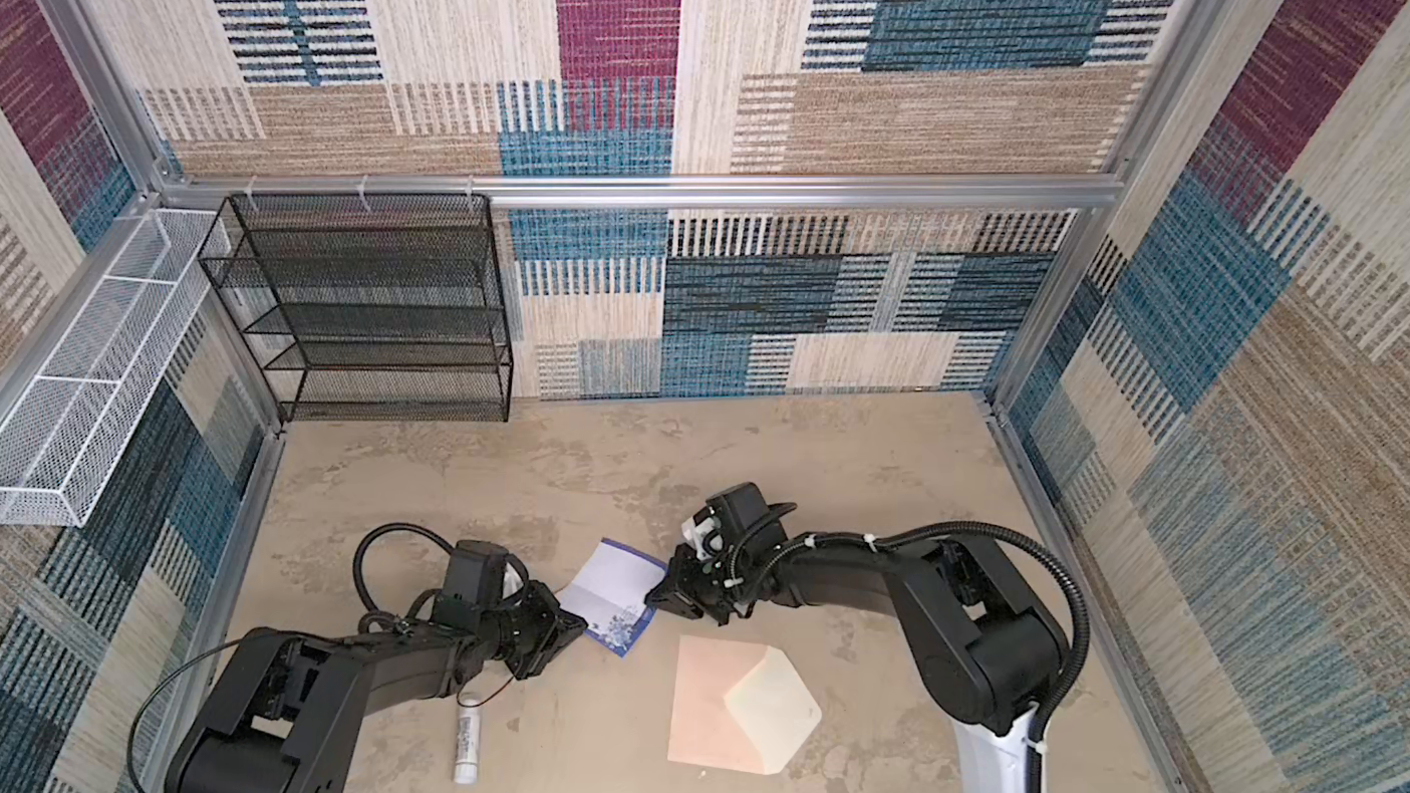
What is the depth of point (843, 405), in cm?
122.3
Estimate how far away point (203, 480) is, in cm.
106.8
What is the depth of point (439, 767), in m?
0.87
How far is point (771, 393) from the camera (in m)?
1.27
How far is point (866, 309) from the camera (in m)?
1.14
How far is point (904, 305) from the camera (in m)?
1.14
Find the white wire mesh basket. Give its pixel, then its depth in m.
(134, 317), 0.849 m
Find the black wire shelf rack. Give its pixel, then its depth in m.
(358, 304), 1.116 m
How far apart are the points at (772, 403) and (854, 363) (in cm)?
14.3
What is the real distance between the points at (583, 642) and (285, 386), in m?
0.66
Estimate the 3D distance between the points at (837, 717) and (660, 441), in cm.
47.9
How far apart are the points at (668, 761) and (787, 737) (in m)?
0.14
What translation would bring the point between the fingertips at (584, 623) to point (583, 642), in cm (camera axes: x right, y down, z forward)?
-0.1, 2.1, -1.1
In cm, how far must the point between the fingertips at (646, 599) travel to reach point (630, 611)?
2.6
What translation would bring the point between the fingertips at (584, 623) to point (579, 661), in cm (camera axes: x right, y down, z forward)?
-0.7, 4.8, 0.8
